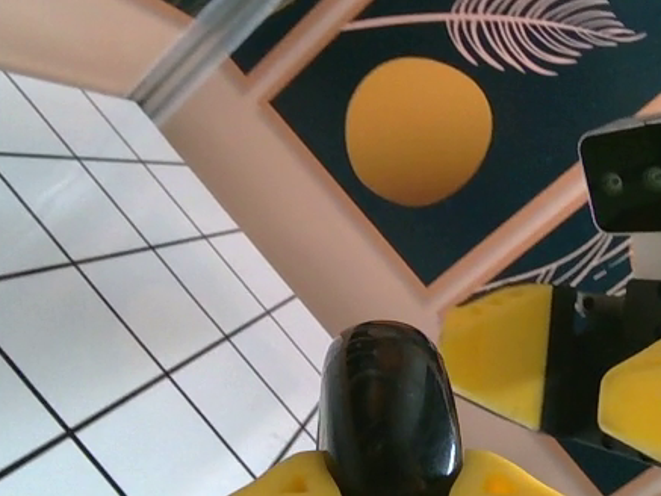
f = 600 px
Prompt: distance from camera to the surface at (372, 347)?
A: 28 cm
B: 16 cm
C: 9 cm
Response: C

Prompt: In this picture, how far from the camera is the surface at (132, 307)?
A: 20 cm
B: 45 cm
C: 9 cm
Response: B

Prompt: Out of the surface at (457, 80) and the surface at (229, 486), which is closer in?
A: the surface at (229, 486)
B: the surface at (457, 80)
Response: A

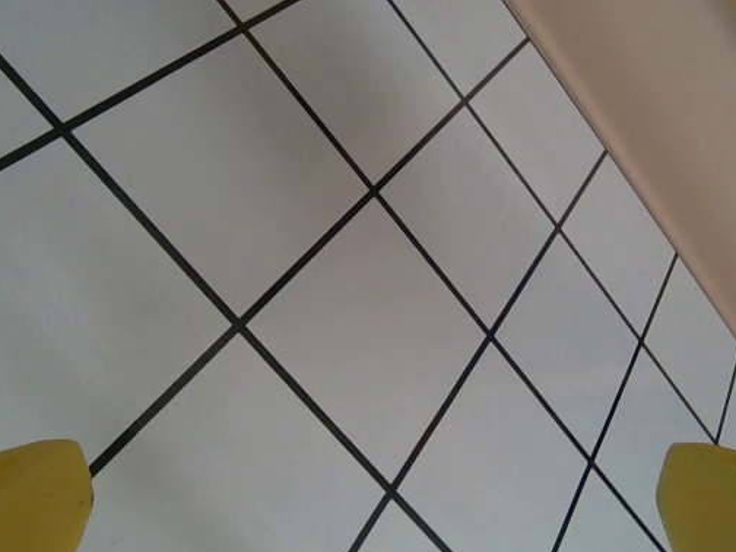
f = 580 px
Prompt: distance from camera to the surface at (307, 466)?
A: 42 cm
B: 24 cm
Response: B

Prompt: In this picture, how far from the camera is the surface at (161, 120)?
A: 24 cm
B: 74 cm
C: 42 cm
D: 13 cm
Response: A

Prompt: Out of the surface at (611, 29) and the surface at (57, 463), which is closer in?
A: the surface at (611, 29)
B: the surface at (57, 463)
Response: B

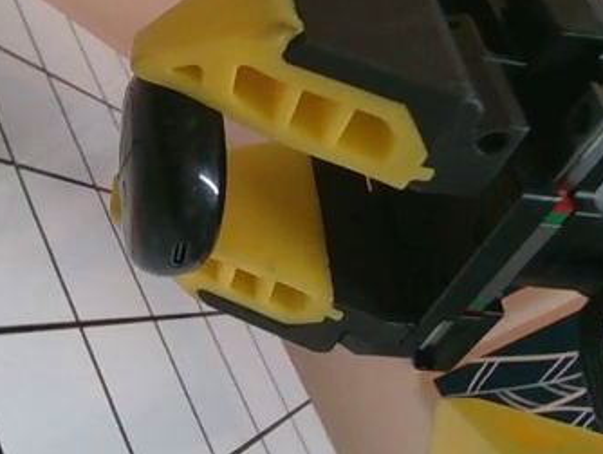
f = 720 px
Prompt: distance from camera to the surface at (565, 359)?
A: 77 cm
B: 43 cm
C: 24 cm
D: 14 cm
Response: A

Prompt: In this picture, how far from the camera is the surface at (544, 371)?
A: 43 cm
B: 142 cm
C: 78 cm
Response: C

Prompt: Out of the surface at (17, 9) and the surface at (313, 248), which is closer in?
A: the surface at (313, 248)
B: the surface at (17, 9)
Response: A

